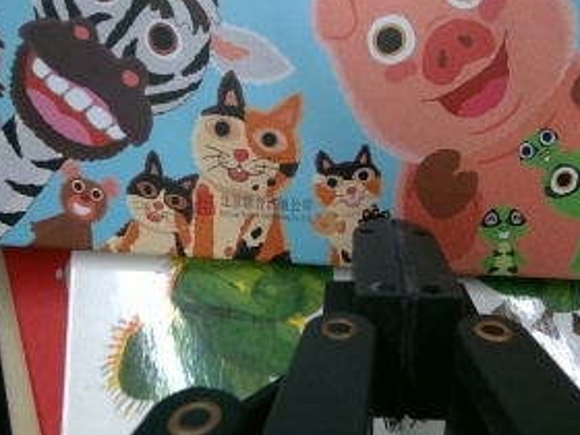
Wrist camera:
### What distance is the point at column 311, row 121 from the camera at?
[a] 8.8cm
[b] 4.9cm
[a] 8.8cm

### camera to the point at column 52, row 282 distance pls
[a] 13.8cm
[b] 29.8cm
[a] 13.8cm

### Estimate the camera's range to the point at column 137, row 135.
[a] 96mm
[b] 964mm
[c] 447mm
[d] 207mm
[a] 96mm

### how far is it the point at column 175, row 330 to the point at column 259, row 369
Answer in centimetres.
2.3cm.

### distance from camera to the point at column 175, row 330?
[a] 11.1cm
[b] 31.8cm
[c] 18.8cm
[a] 11.1cm

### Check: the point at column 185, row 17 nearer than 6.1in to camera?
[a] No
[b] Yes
[b] Yes

